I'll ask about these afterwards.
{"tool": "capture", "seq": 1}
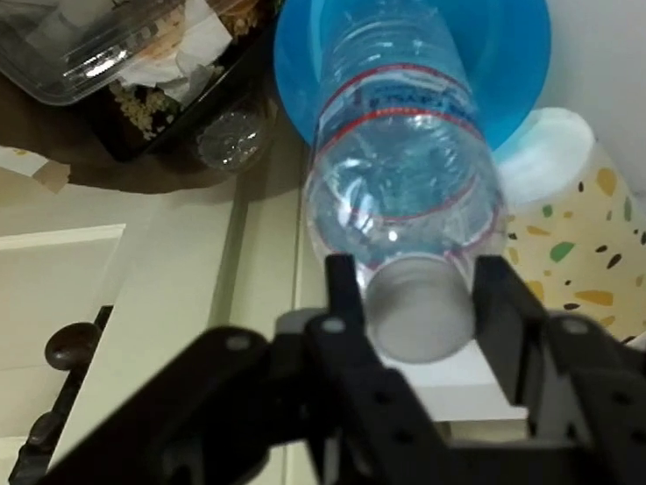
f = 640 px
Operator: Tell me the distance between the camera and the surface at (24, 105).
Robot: About 524 mm.
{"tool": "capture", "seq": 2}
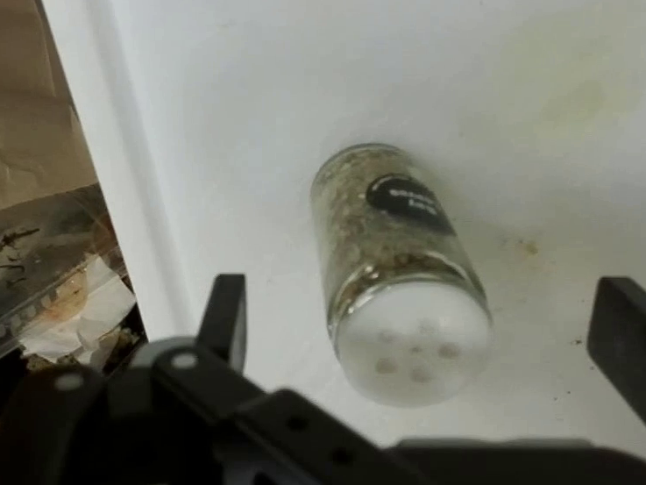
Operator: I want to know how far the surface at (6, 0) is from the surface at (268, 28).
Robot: About 398 mm.
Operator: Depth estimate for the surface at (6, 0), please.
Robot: About 502 mm.
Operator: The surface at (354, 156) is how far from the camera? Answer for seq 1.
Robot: About 189 mm.
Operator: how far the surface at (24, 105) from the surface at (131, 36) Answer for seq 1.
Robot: About 107 mm.
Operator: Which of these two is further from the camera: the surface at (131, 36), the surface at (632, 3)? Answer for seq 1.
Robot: The surface at (131, 36).
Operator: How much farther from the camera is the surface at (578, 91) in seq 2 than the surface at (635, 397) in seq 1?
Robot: 129 mm.
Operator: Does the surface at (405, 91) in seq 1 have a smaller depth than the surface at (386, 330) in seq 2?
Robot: Nope.
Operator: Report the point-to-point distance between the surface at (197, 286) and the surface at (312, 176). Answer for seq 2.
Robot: About 66 mm.
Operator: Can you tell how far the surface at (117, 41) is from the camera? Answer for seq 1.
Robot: About 545 mm.
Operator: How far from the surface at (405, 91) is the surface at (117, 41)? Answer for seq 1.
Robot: About 413 mm.
